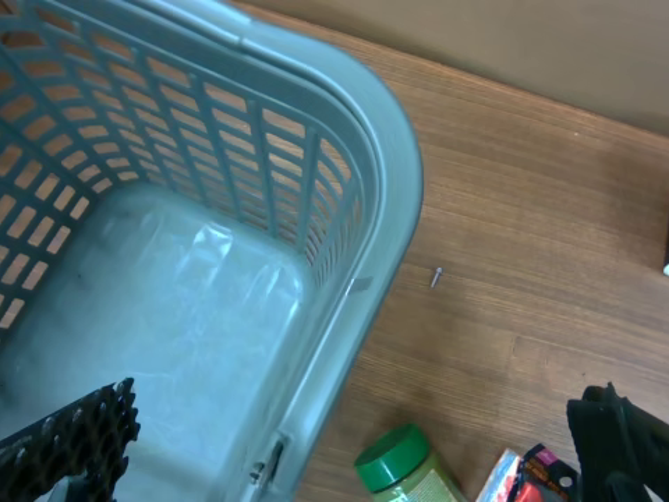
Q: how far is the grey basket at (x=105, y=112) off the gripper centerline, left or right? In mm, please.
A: left: 180
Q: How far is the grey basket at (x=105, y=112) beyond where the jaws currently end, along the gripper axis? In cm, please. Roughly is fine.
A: 27
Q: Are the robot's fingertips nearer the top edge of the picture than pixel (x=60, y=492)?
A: yes
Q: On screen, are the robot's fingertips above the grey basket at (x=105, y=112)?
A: no
